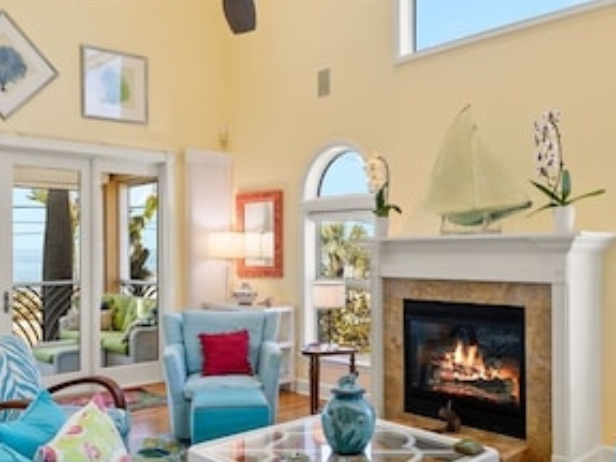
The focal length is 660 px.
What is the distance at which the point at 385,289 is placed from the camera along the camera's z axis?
16.0ft

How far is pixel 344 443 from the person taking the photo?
2.77m

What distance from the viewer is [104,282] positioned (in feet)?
20.5

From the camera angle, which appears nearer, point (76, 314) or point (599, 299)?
point (599, 299)

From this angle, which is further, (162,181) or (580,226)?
(162,181)

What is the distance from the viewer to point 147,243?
6584 mm

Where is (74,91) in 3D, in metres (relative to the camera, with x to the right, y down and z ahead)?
(-2.12, -1.26, 6.03)

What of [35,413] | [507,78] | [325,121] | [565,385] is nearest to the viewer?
[35,413]

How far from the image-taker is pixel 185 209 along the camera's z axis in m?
6.64

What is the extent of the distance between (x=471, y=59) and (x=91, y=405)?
379 cm

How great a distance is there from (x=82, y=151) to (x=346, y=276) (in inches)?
105

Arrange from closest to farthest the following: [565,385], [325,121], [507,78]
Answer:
[565,385] < [507,78] < [325,121]

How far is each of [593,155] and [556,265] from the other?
2.72 ft

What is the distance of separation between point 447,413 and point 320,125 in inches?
113

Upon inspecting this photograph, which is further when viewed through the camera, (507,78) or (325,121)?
(325,121)

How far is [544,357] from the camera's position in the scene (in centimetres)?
394

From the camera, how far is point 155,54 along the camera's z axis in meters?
6.56

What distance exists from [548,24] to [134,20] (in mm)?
3901

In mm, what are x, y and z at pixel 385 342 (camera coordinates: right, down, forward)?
(577, 837, 4849)

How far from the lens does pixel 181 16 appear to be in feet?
22.2

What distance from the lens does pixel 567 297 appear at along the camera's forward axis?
3.85m

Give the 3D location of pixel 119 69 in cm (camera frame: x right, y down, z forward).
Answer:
(-179, -152, 631)

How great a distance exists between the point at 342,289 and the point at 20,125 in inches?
123
